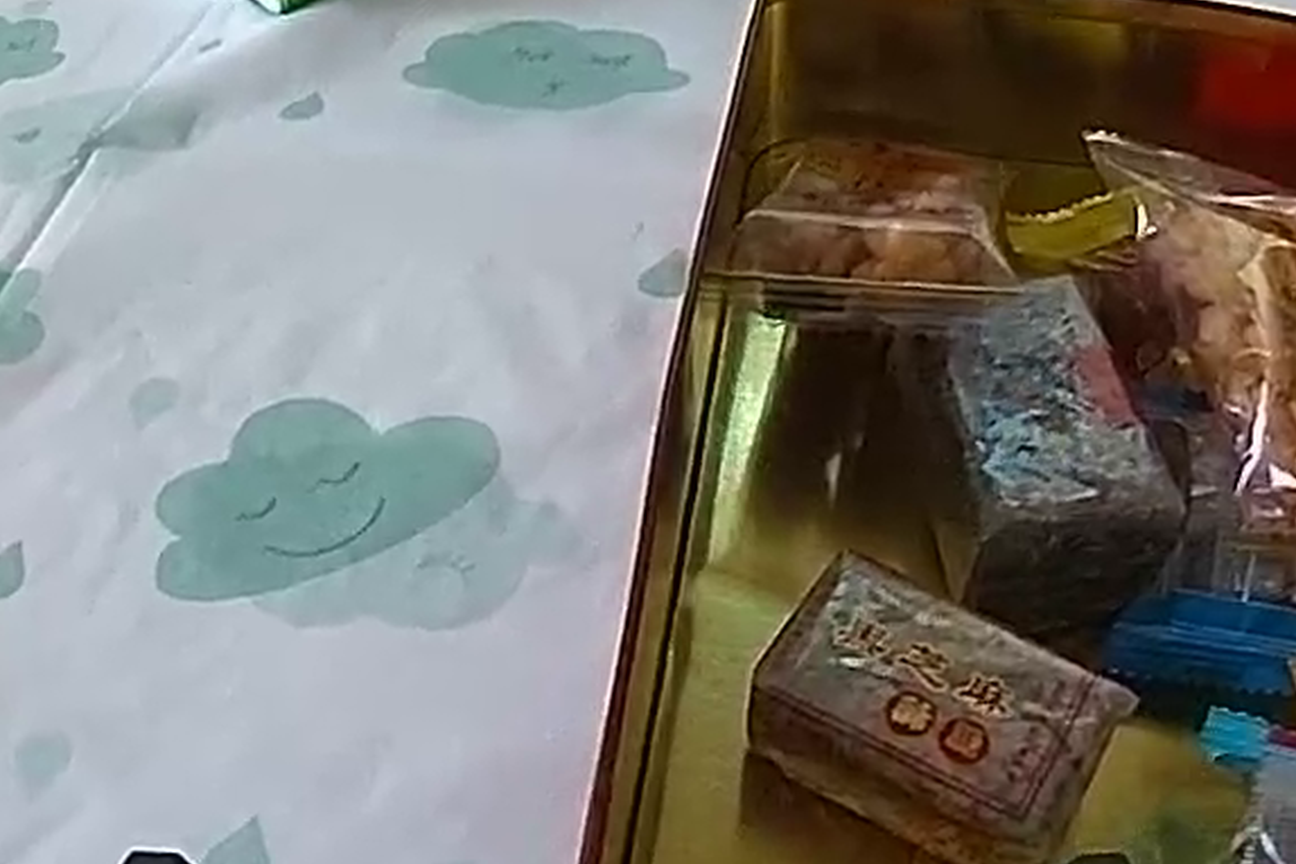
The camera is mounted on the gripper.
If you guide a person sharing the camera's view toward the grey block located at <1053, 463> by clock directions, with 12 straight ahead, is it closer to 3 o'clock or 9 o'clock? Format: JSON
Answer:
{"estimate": "3 o'clock"}
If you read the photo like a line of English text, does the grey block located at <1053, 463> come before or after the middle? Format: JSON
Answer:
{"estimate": "after"}
